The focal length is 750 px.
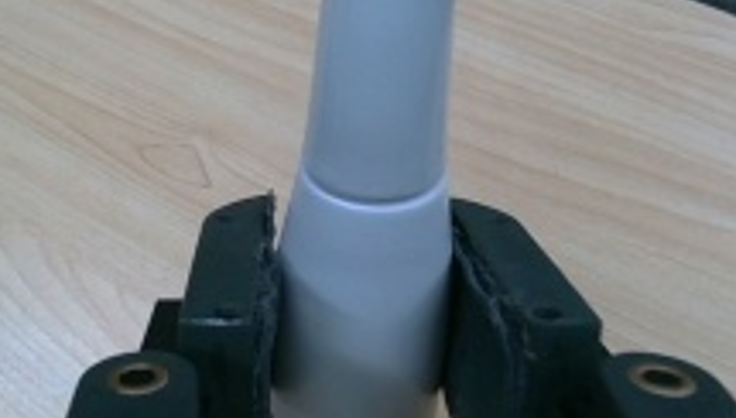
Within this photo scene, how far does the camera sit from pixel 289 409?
0.094 meters

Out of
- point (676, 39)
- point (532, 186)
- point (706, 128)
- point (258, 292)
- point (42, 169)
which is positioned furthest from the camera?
point (676, 39)

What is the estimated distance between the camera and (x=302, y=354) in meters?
0.090

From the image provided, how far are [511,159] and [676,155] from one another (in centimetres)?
6.2

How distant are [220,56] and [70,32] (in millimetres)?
63

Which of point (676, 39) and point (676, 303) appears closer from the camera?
point (676, 303)

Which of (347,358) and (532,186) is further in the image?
(532,186)

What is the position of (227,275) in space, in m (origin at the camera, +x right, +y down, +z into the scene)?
(-0.016, 0.008, 0.083)

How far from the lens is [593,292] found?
0.835 ft

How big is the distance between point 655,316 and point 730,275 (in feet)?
0.110

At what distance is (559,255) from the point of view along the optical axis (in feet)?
0.857

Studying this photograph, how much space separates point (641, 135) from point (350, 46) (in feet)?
0.790

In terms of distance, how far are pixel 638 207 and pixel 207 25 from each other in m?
0.179

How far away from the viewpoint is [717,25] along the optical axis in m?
0.330

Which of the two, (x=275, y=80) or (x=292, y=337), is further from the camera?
(x=275, y=80)

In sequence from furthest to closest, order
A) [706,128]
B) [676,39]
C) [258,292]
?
[676,39] > [706,128] > [258,292]

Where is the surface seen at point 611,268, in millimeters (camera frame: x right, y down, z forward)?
(81, 20, 260)

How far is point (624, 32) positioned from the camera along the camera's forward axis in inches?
12.67

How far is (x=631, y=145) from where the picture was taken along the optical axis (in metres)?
0.290

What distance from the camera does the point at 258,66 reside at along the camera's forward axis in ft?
0.956

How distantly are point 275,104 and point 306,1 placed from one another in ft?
0.190

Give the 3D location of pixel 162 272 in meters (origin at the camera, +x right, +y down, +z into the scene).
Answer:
(-0.068, 0.021, 0.239)

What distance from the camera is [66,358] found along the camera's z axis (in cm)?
22.0
